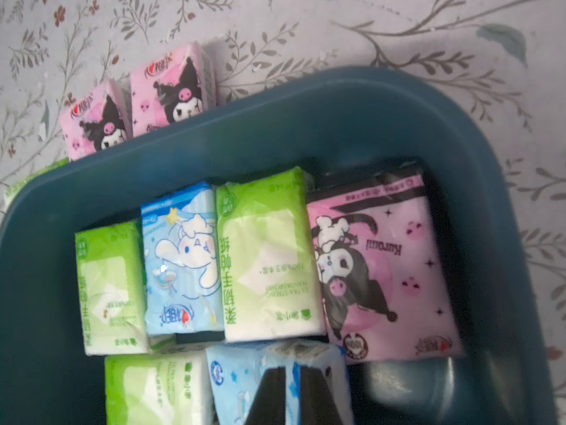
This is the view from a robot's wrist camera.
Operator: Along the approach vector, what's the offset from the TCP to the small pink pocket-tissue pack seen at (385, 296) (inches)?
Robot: 1.2 inches along the approach axis.
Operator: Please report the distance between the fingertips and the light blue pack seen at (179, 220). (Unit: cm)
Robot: roughly 10.4 centimetres
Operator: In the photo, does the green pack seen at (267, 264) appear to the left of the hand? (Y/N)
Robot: Y
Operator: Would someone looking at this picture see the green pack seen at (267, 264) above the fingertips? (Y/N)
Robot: Y.
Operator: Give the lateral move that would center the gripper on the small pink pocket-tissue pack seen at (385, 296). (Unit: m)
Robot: Probably 0.037 metres to the right.
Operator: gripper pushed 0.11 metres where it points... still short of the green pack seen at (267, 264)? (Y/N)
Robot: N
